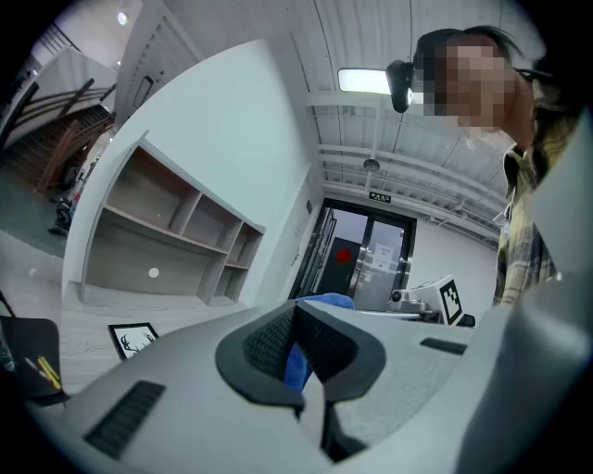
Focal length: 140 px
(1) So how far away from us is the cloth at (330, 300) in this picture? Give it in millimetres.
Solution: 152 millimetres
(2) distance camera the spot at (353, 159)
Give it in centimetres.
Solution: 164.9 centimetres
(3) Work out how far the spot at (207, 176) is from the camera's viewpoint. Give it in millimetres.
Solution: 608 millimetres
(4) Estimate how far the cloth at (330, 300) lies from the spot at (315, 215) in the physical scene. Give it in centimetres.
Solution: 232.1 centimetres
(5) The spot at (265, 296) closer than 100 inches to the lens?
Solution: Yes
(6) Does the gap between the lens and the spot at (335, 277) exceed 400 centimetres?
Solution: No
